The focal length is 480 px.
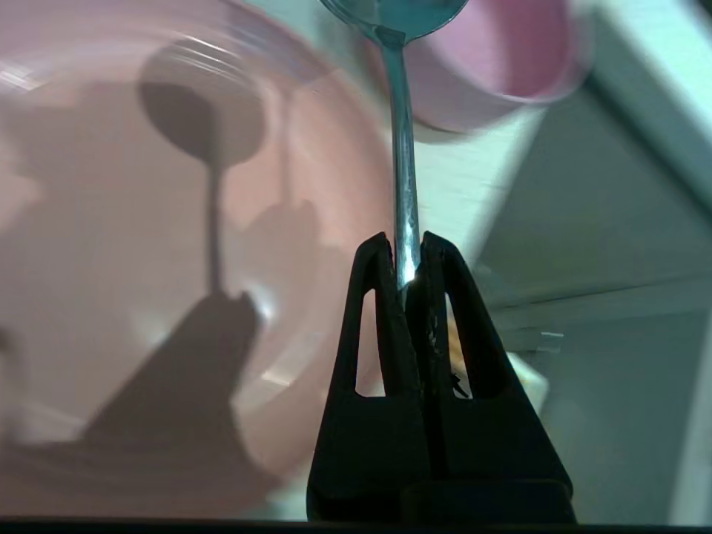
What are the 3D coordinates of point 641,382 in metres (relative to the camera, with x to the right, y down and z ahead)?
(0.299, 0.122, 0.503)

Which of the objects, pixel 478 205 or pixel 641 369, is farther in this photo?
pixel 641 369

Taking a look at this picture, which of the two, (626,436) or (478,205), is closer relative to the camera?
(478,205)

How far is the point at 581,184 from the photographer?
536 mm

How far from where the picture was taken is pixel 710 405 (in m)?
0.44

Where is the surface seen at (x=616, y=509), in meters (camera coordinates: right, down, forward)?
(0.243, 0.227, 0.444)

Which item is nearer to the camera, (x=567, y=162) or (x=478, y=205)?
(x=478, y=205)

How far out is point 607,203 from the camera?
1.795ft

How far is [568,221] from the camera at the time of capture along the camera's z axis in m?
0.60

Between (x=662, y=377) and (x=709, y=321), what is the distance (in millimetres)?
73

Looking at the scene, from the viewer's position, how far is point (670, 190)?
49.5cm

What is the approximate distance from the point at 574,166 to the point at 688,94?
4.89 inches

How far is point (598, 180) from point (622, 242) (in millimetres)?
119

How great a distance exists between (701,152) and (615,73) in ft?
0.36

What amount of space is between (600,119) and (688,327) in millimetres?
236

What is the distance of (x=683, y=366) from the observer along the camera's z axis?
0.47 meters

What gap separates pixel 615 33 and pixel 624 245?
0.30 m

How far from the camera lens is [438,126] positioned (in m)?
0.26

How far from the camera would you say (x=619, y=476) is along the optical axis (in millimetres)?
459

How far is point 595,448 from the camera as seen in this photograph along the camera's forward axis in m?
0.50

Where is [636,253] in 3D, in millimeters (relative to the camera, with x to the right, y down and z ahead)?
(350, -17, 601)
